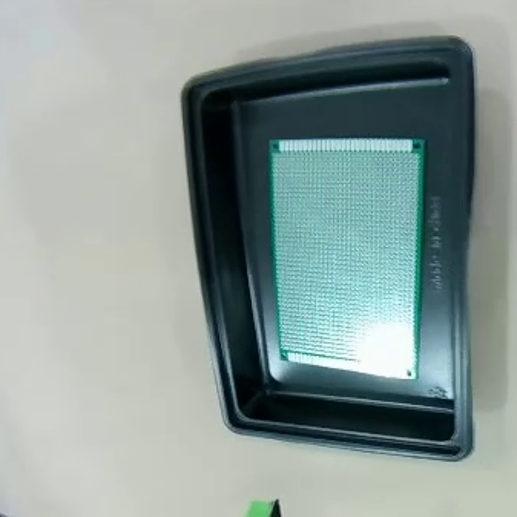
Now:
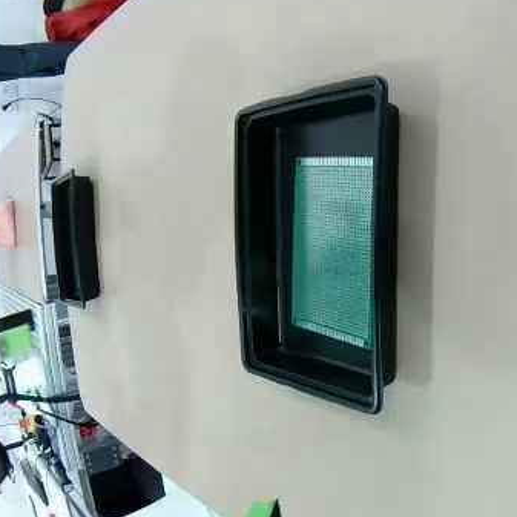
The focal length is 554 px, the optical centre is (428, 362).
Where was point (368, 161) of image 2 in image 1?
[406, 145]
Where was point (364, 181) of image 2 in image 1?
[400, 171]
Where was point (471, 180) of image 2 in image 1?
out of view
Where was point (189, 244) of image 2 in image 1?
[85, 271]
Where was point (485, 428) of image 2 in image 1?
out of view
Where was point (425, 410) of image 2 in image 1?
[502, 437]
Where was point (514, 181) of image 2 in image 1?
out of view
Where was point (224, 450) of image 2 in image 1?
out of view
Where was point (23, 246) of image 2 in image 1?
out of view
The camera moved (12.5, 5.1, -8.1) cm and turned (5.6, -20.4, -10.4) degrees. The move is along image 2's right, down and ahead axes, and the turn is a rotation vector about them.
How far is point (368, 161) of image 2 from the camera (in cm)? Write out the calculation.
In image 1: (406, 145)
Lens distortion: too large to triangulate
Depth ~ 31.2 cm
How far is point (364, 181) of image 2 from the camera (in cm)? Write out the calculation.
In image 1: (400, 171)
Lens distortion: too large to triangulate
Depth ~ 31.7 cm
